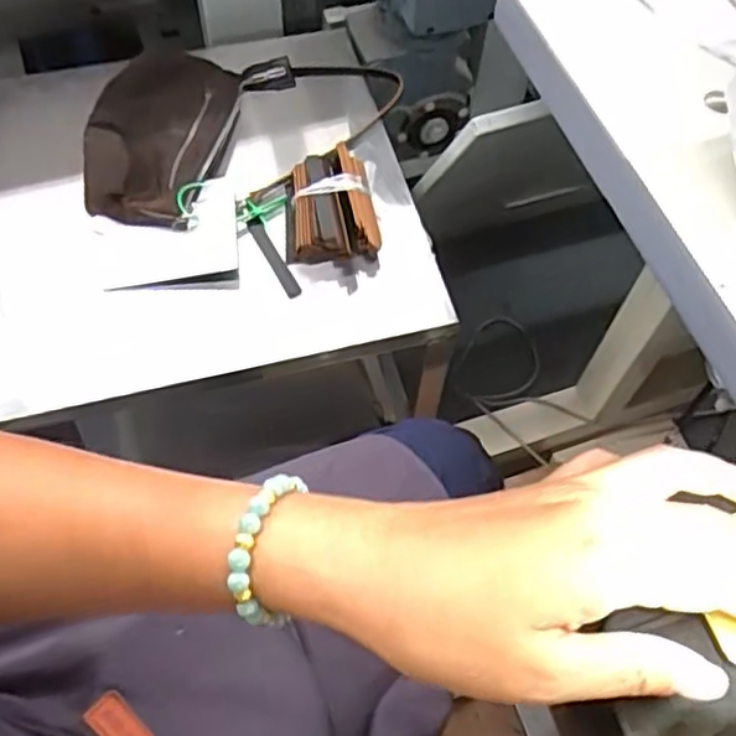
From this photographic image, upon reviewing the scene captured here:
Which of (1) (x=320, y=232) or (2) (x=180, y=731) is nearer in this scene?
(2) (x=180, y=731)

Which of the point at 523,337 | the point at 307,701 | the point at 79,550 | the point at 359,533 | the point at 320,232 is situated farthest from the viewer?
the point at 523,337

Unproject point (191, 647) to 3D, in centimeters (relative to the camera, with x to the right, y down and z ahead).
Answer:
(-9.8, 15.4, 43.1)

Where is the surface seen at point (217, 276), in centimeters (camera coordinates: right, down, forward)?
(-15.2, -9.2, 78.4)

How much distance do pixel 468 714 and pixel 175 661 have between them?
2.082 feet

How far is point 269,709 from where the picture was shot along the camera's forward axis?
0.437 metres

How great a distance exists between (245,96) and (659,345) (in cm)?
56.8

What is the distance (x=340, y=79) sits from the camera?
93.3 cm

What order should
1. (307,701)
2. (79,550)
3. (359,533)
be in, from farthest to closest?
(307,701) > (79,550) > (359,533)

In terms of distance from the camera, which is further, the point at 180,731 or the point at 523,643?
the point at 180,731

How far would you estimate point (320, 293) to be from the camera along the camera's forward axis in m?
0.799

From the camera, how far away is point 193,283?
78.9cm

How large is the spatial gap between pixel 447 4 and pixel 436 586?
2.505 feet

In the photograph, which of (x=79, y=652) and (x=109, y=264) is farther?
(x=109, y=264)

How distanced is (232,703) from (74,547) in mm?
178

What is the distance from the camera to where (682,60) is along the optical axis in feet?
2.051

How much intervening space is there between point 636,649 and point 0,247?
0.784 m

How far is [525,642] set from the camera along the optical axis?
23.8 centimetres

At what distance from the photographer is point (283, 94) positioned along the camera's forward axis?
3.069ft

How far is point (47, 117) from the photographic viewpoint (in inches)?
35.10

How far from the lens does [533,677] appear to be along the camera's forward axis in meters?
0.238

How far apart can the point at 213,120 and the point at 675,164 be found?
501 millimetres

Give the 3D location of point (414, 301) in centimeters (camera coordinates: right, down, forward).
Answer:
(4.7, -6.7, 78.4)
